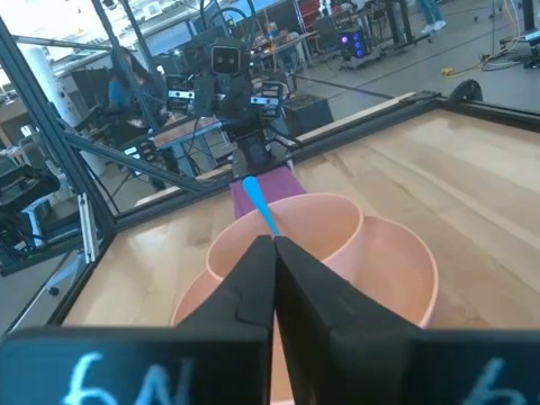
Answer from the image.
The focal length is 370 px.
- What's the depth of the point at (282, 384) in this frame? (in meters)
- 0.287 meters
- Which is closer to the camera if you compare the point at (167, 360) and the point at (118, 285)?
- the point at (167, 360)
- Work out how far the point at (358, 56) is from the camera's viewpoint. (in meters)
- 4.521 meters
